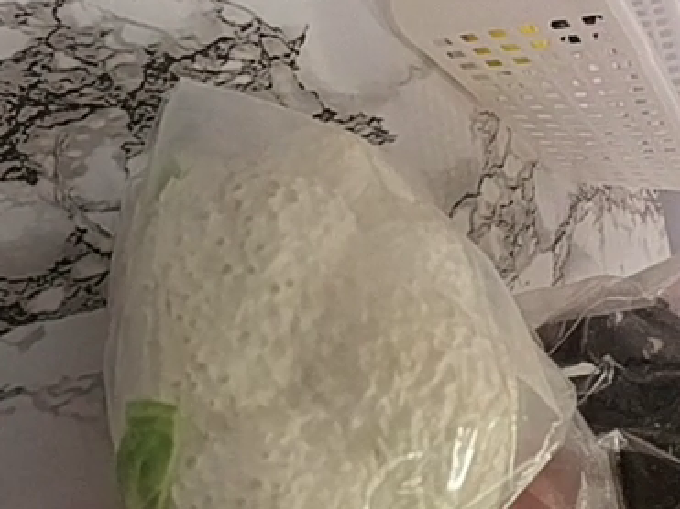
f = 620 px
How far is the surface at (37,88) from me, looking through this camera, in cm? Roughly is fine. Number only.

14

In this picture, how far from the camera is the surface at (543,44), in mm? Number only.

227

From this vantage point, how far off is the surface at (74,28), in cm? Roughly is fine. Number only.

15

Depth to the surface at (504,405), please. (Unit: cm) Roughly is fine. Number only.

9

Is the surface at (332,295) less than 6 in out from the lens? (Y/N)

Y.

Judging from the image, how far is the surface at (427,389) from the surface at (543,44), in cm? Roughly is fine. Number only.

19

